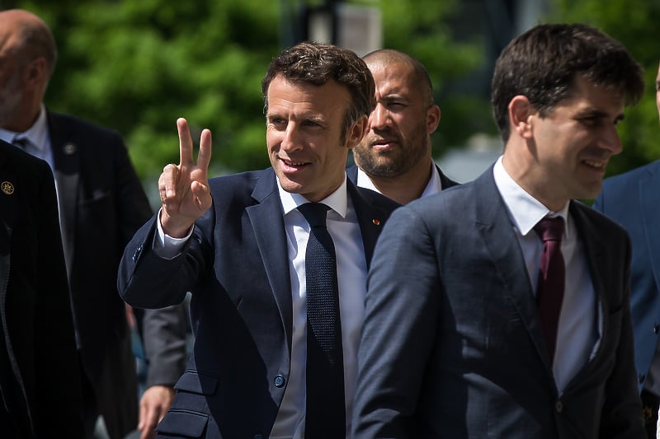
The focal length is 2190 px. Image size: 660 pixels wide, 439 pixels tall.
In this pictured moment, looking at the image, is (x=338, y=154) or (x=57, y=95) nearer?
(x=338, y=154)

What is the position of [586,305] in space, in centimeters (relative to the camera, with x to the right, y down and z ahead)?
(73, 25, 625)

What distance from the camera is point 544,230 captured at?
20.3 ft

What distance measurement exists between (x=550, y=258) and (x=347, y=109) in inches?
54.9

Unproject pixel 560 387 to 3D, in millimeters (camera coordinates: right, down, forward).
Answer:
(634, 462, 6020)

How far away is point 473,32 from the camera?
42844mm

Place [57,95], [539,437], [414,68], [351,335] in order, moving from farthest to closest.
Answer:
[57,95] > [414,68] > [351,335] > [539,437]

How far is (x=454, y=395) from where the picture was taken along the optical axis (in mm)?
5910

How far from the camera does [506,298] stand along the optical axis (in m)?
5.91

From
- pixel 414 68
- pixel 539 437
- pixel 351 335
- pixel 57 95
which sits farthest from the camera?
pixel 57 95

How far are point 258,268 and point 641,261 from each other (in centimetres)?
268

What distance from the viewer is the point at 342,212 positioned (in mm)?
7301

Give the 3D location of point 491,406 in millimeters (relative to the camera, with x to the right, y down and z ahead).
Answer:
(430, 500, 5844)

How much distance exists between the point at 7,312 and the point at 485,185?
5.13 ft

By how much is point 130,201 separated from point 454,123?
58.2ft

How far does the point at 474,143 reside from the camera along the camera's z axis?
37.4 m

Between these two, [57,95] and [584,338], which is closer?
[584,338]

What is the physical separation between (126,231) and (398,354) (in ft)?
15.2

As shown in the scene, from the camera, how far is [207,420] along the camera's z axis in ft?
22.0

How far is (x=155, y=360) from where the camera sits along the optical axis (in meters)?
10.2

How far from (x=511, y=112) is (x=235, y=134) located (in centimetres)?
2024

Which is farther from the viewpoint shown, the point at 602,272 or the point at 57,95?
the point at 57,95

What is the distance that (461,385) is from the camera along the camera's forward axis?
589 centimetres
